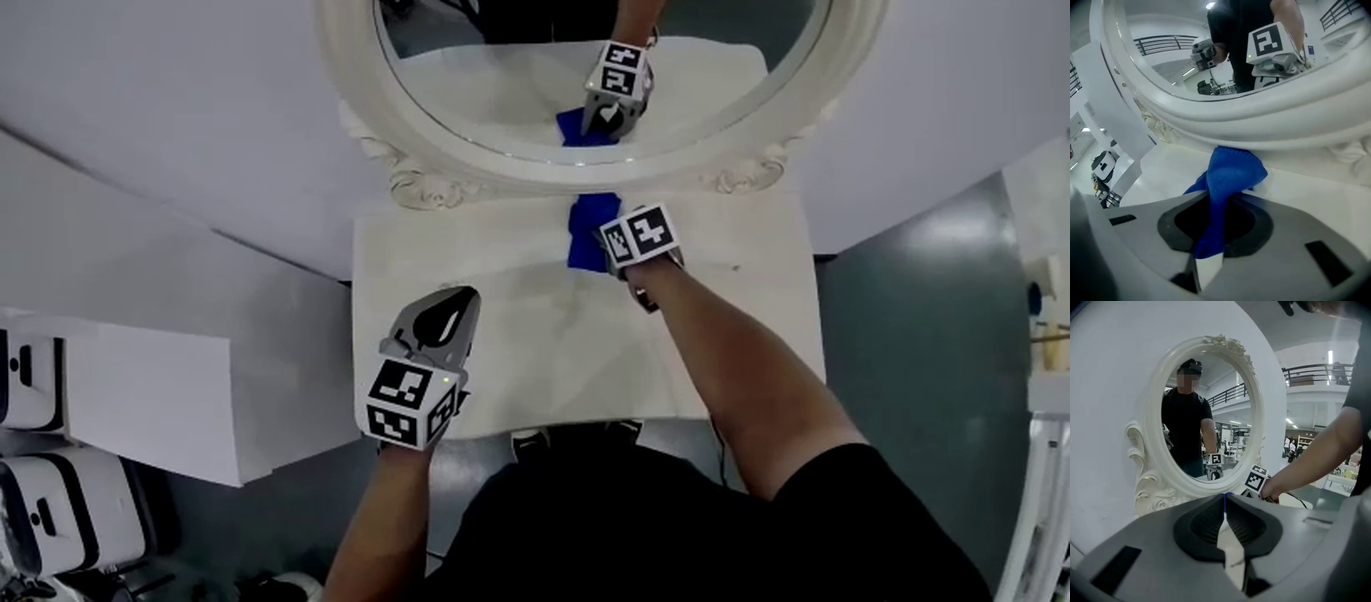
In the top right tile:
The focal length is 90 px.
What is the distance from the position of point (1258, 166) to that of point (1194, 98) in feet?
0.456

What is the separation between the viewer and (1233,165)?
0.104m

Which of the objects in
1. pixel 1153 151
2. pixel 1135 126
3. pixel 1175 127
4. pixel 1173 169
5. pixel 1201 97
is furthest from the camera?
pixel 1135 126

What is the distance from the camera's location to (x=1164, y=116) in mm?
141

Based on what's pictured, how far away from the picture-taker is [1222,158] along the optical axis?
11.0 cm

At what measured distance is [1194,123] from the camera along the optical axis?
118 mm

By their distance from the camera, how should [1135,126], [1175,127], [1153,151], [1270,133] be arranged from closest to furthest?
[1270,133], [1175,127], [1153,151], [1135,126]

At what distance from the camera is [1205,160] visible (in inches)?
7.37

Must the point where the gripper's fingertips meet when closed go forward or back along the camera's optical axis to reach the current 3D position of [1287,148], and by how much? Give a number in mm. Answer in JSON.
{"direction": "back", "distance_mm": 30}

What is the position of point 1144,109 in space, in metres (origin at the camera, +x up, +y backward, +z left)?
(0.130, -0.212, 0.241)

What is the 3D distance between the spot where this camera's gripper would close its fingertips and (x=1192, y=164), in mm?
101

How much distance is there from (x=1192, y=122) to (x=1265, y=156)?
0.355 feet

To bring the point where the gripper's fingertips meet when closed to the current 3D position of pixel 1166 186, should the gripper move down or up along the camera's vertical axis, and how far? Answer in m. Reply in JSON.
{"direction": "down", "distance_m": 0.027}

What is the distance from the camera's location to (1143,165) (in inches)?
10.23

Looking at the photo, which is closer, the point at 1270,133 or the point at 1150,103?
the point at 1270,133

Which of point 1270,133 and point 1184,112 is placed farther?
point 1184,112

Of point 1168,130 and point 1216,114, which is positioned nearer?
point 1216,114

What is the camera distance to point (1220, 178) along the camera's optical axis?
0.098 m

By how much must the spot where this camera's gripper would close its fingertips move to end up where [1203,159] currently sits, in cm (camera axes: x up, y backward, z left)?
(3.2, -8.7, 2.6)

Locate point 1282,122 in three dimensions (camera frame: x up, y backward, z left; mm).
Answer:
(23, -63, -51)

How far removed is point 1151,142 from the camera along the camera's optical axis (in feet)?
2.269

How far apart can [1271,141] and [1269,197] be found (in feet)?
0.247

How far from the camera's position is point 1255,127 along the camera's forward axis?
0.079m

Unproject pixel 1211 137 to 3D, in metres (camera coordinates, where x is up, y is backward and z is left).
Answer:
(0.018, -0.122, 0.012)

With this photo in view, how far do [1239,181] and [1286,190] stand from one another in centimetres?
6.9

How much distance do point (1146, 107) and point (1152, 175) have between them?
179 millimetres

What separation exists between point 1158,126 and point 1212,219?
267 mm
